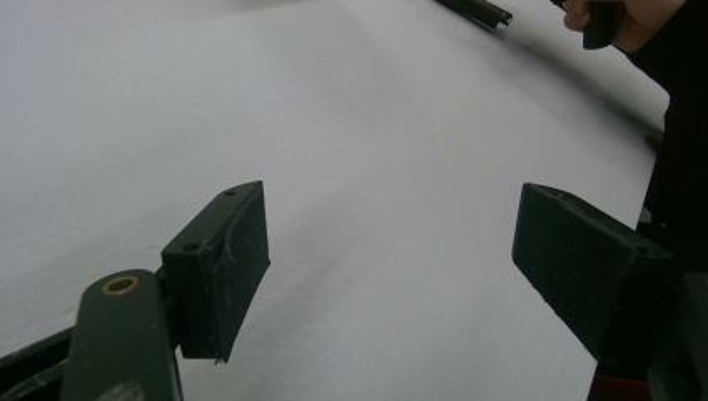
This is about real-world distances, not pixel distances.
Any idea how far the spot at pixel (556, 375) is from the spot at pixel (94, 40)? -> Roughly 293mm
Any idea how far the spot at pixel (541, 361) is from the spot at pixel (94, 236)? -> Roughly 208mm
Any idea how far the spot at pixel (359, 42) is from the spot at pixel (284, 381)? -> Roughly 240mm
What's the camera's distance to the spot at pixel (284, 381)? -> Roughly 134mm
